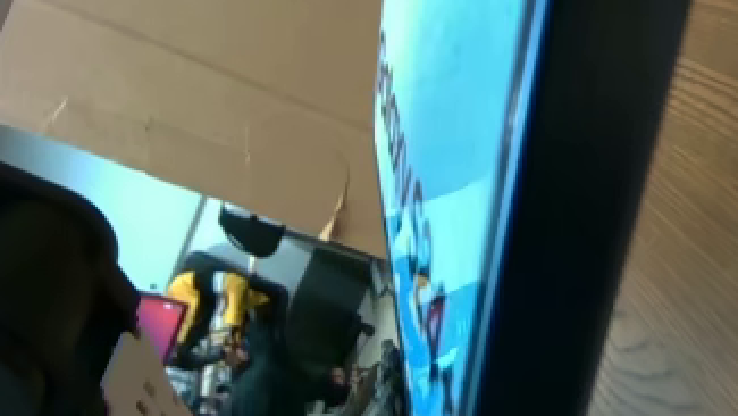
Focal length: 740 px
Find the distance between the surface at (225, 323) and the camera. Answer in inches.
129.3 in
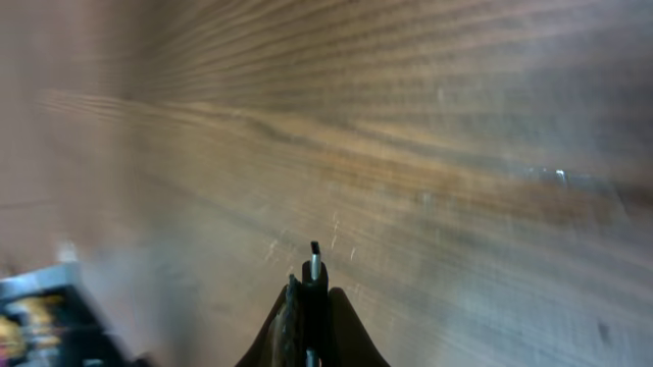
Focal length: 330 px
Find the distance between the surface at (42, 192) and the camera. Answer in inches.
26.3 in
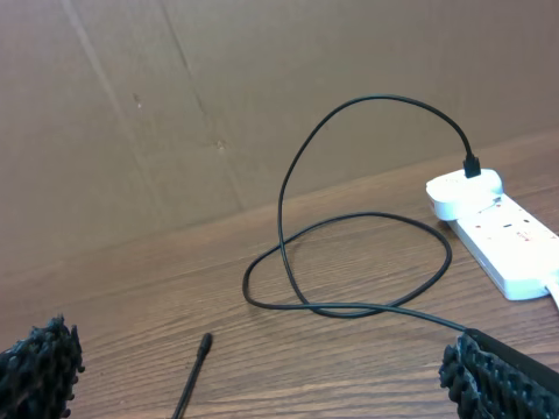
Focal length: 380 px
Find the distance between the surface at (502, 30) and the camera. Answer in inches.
20.1 in
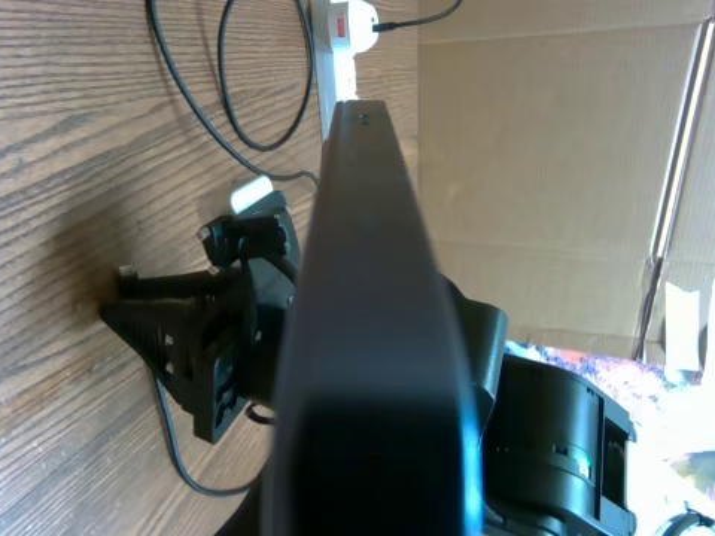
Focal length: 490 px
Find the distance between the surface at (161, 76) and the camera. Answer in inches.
12.5 in
